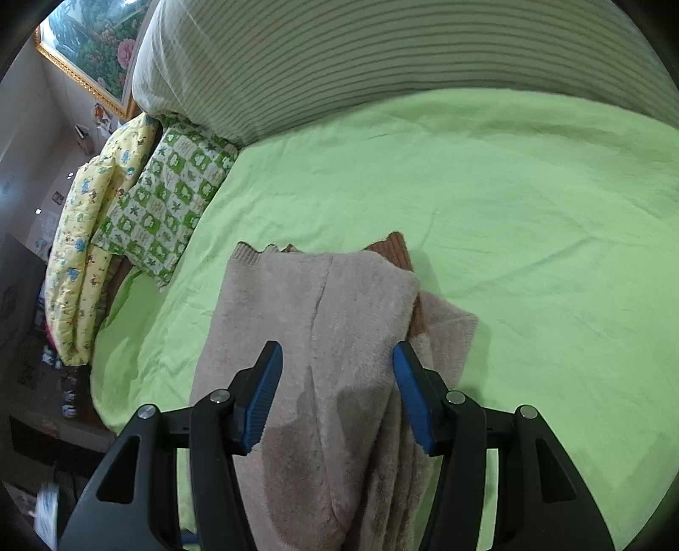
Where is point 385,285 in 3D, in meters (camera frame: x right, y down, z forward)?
(0.028, 0.002, 0.149)

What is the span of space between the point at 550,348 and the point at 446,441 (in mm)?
113

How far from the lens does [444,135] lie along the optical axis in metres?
0.194

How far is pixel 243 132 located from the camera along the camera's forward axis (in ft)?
1.227

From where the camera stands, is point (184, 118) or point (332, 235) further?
point (184, 118)

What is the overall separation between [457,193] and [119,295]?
0.666 m

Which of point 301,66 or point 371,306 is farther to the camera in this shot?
point 301,66

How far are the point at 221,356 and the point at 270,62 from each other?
0.327 meters

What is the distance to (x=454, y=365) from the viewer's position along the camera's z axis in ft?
0.456

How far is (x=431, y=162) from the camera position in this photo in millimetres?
200

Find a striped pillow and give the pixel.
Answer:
(382, 55)

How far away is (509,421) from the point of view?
6.5 centimetres

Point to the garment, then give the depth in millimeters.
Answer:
(323, 305), 168 millimeters

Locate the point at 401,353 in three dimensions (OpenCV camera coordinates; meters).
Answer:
(0.028, 0.032, 0.109)

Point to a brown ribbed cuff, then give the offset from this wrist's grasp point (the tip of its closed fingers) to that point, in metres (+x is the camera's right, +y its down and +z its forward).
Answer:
(393,248), offset (0.037, -0.058, 0.044)

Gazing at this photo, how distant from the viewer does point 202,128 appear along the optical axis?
38.9 centimetres

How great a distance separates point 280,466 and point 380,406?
0.249ft

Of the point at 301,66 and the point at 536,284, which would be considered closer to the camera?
the point at 536,284

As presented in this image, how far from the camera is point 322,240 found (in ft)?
0.796

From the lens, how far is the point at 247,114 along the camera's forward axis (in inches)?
12.77
